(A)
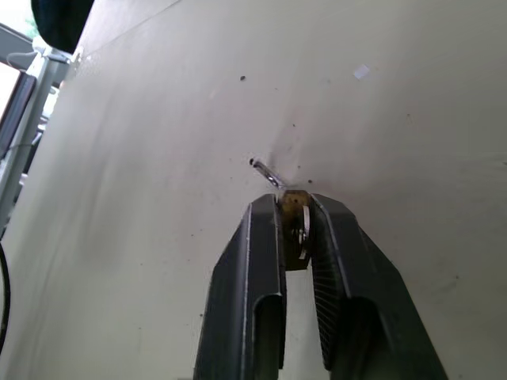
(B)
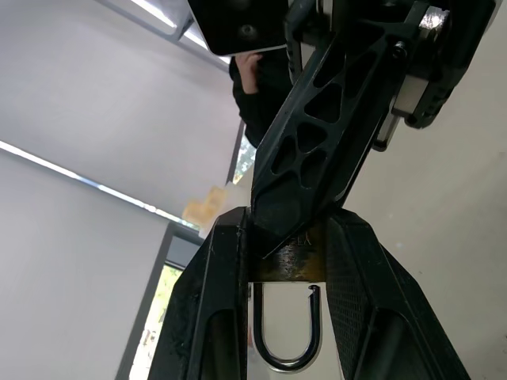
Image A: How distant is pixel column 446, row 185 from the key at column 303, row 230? 4.0 centimeters
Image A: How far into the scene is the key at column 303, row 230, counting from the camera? 8.7 centimeters
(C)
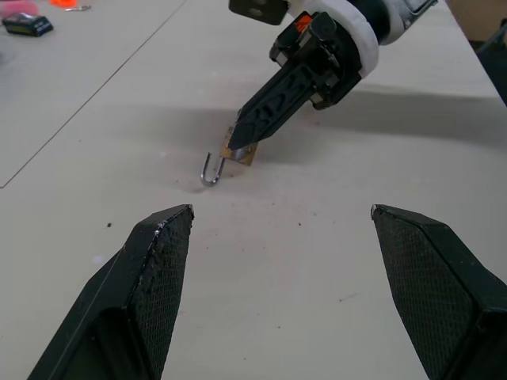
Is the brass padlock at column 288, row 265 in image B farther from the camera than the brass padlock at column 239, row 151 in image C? No
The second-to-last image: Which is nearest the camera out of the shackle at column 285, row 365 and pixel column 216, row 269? Pixel column 216, row 269
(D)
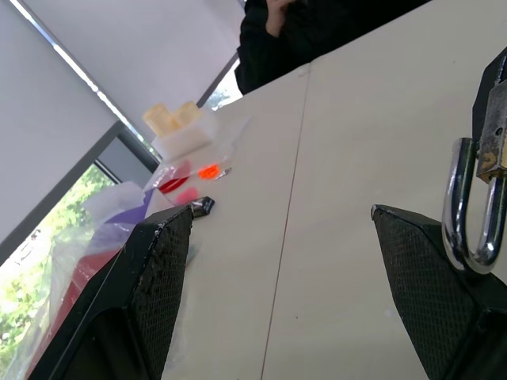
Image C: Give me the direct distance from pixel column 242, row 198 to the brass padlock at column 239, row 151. 3.8 centimeters
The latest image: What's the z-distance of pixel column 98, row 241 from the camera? 36.6 centimeters
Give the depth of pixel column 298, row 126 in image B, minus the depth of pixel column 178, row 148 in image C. -16.4 centimeters
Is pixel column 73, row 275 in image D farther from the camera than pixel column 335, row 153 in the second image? Yes
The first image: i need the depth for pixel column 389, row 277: 6.4 centimeters
